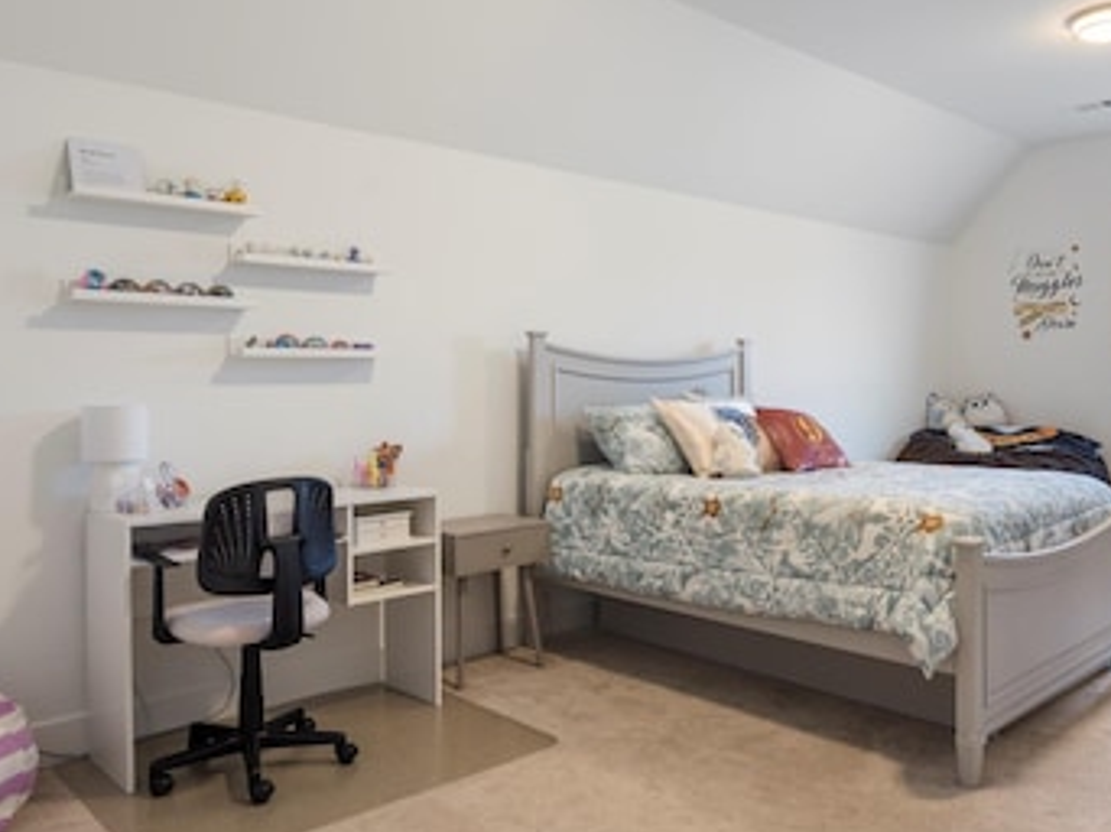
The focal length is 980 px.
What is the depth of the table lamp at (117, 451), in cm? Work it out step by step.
Endpoints: (113, 404), (113, 511)
True span ≈ 33.6 cm
Apparent span = 511 - 404 = 107 px
Depth = focal length * true span / apparent span = 980 * 33.6 / 107 = 307.7 cm
